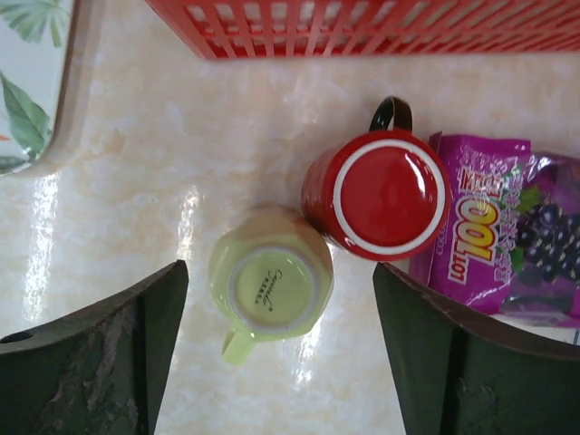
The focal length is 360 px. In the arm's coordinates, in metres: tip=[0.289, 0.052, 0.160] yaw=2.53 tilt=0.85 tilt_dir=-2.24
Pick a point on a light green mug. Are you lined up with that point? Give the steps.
Light green mug: at (270, 283)
Going straight down, the gripper lands at: (276, 257)
Error right in the image ≈ -0.004 m
Error up in the image ≈ -0.014 m
Image right, in the arm's axes = (cos(yaw), sin(yaw)) = (cos(2.53), sin(2.53)) = (-0.819, 0.574)
Image up, in the arm's axes = (-sin(yaw), cos(yaw)) = (-0.574, -0.819)
Move = error right × image right + error up × image up = -0.004 × (-0.819, 0.574) + (-0.014) × (-0.574, -0.819) = (0.011, 0.009) m
New position = tip + move = (0.289, 0.052) + (0.011, 0.009) = (0.300, 0.061) m
Length of the move = √(0.011² + 0.009²) = 0.014 m
Lined up (within 0.02 m)? 0.014 < 0.02, so yes
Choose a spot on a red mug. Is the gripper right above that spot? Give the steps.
Red mug: at (380, 193)
Going straight down, the gripper lands at: (276, 257)
Error right in the image ≈ 0.063 m
Error up in the image ≈ 0.036 m
Image right, in the arm's axes = (cos(yaw), sin(yaw)) = (cos(2.53), sin(2.53)) = (-0.819, 0.574)
Image up, in the arm's axes = (-sin(yaw), cos(yaw)) = (-0.574, -0.819)
Move = error right × image right + error up × image up = 0.063 × (-0.819, 0.574) + 0.036 × (-0.574, -0.819) = (-0.072, 0.007) m
New position = tip + move = (0.289, 0.052) + (-0.072, 0.007) = (0.217, 0.059) m
Length of the move = √((-0.072)² + 0.007²) = 0.072 m
Lined up (within 0.02 m)? 0.072 ≥ 0.02, so no
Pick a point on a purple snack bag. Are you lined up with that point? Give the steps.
Purple snack bag: at (508, 227)
Going straight down, the gripper lands at: (276, 257)
Error right in the image ≈ 0.160 m
Error up in the image ≈ 0.014 m
Image right, in the arm's axes = (cos(yaw), sin(yaw)) = (cos(2.53), sin(2.53)) = (-0.819, 0.574)
Image up, in the arm's axes = (-sin(yaw), cos(yaw)) = (-0.574, -0.819)
Move = error right × image right + error up × image up = 0.160 × (-0.819, 0.574) + 0.014 × (-0.574, -0.819) = (-0.139, 0.080) m
New position = tip + move = (0.289, 0.052) + (-0.139, 0.080) = (0.150, 0.132) m
Length of the move = √((-0.139)² + 0.080²) = 0.160 m
Lined up (within 0.02 m)? 0.160 ≥ 0.02, so no
